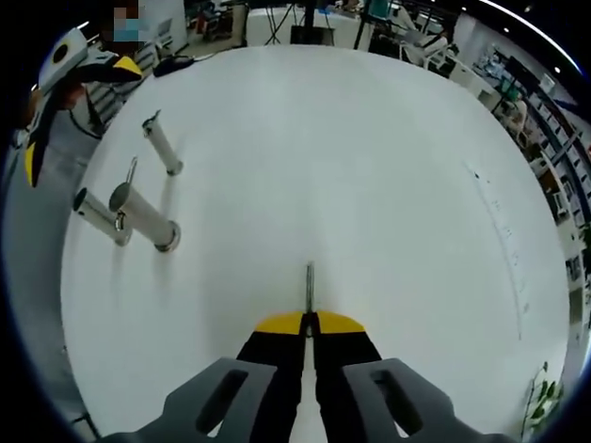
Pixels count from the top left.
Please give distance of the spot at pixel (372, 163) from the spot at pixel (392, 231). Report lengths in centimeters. Between the spot at pixel (372, 163) and the spot at pixel (392, 231), the distance is 7.4 cm.
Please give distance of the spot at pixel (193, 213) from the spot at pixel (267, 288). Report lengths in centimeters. Between the spot at pixel (193, 213) and the spot at pixel (267, 288), the distance is 8.6 cm.
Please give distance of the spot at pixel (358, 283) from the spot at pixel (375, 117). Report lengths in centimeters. Between the spot at pixel (358, 283) and the spot at pixel (375, 117), the distance is 21.3 cm.
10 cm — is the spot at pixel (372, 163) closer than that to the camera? No.
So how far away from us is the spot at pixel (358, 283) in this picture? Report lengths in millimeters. The spot at pixel (358, 283) sits 132 mm from the camera.
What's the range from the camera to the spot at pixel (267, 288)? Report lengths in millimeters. Along the camera's viewing axis, the spot at pixel (267, 288) is 128 mm out.
